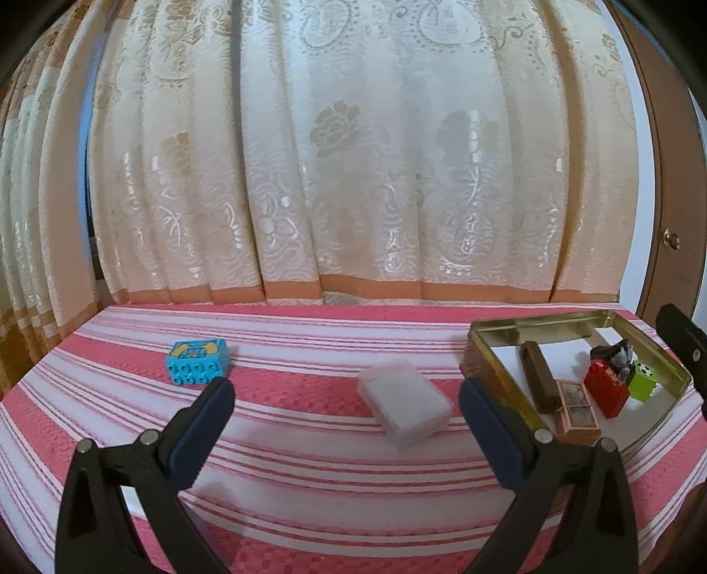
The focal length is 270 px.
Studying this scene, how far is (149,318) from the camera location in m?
0.38

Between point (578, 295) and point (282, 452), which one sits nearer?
point (282, 452)

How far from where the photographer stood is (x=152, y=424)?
0.604ft

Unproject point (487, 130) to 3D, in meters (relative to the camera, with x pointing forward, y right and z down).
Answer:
(0.288, 0.202, -0.245)

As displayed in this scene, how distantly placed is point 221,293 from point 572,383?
49.6 centimetres

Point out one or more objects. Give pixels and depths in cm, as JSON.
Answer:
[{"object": "translucent white rectangular plastic box", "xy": [404, 402], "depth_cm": 20.0}, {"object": "light-blue studded plastic toy brick", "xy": [199, 361], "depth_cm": 23.6}, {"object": "shallow rectangular gold metal tin", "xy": [494, 375], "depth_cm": 19.2}, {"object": "red-and-white striped woven cloth", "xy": [309, 463], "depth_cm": 17.1}]

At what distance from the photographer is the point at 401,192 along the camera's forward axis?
33.7 centimetres

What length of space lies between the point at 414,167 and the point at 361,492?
1.247 ft

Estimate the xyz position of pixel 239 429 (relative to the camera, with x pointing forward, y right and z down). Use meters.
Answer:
(0.196, -0.089, 0.107)

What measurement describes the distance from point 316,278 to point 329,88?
0.29 meters

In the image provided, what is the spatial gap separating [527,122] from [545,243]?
0.21 m

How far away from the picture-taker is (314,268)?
39.7 cm

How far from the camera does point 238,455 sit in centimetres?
17.2

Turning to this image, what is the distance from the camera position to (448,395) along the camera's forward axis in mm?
233

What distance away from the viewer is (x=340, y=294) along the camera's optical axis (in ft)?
1.43

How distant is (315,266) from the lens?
0.40 m

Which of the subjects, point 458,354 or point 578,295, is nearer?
point 458,354

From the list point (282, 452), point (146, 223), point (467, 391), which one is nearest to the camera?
point (467, 391)
